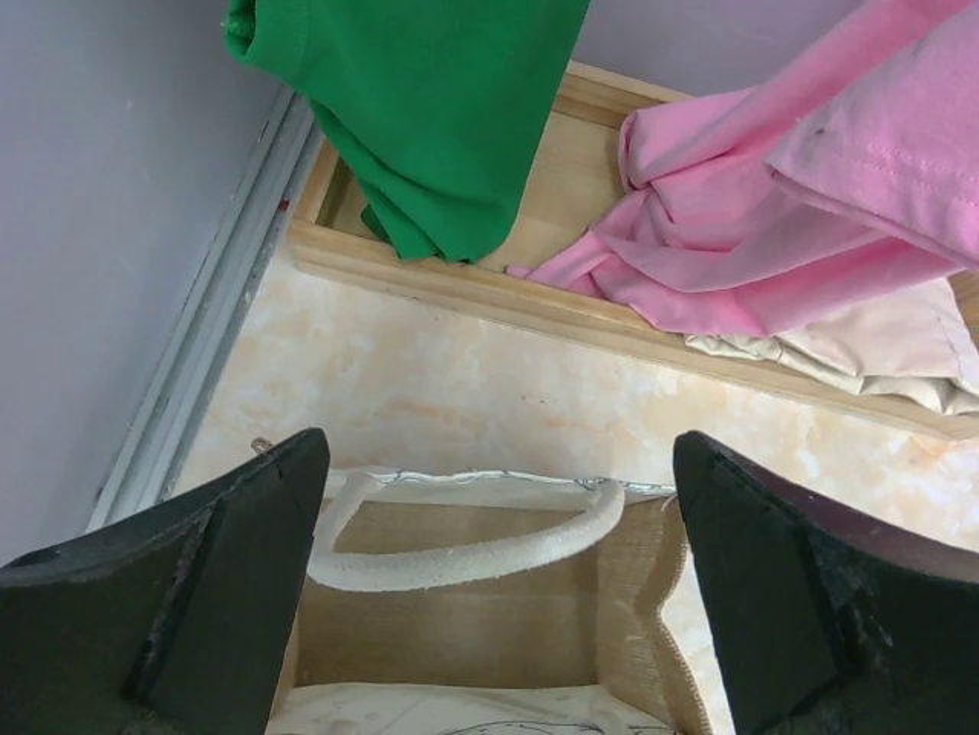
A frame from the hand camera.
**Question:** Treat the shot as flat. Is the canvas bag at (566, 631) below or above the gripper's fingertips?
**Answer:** Below

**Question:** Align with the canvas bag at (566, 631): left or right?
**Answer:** right

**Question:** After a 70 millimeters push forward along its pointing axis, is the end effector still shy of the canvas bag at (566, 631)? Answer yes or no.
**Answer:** No

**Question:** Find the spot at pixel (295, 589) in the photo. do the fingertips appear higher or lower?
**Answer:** Higher

